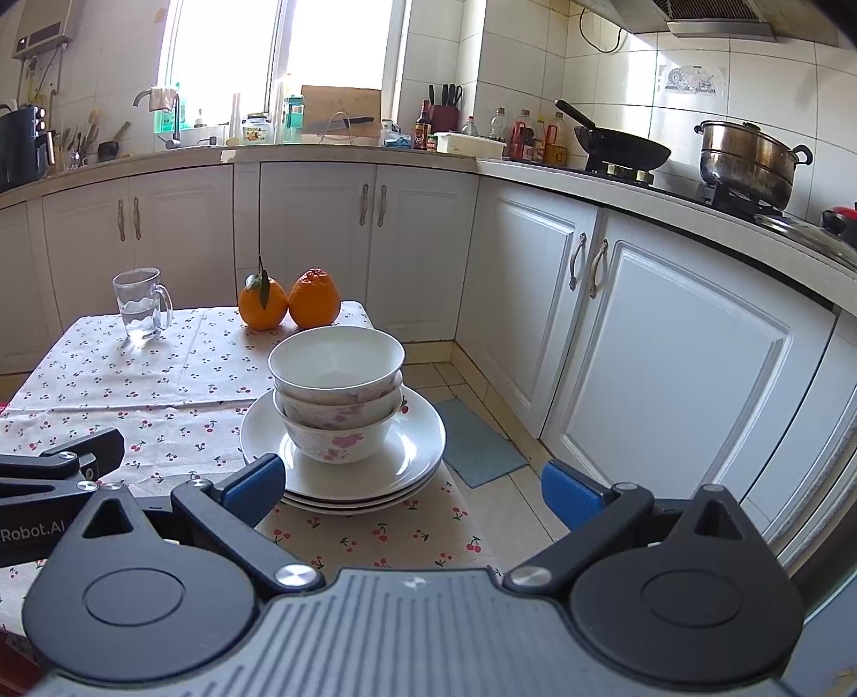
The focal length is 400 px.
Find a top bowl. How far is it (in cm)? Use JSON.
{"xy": [337, 364], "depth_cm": 34.1}
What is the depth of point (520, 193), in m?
1.068
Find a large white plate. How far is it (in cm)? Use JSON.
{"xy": [415, 444], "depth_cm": 35.9}
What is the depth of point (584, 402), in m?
0.928
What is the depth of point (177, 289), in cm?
116.2
